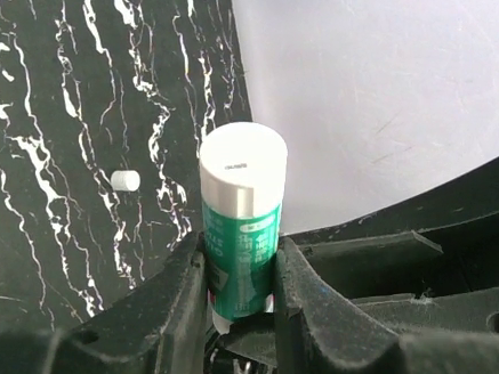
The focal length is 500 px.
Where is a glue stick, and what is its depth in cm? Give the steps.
Position in the image: (241, 235)
Endpoints: (203, 227), (279, 227)
Size in the image = 279 - 203 = 76 px
Real size ~ 1.9 cm
Distance = focal length * real size / size in the image = 500 * 1.9 / 76 = 12.5 cm
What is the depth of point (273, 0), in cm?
71.2
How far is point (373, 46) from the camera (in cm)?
68.3
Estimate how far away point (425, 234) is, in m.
0.17
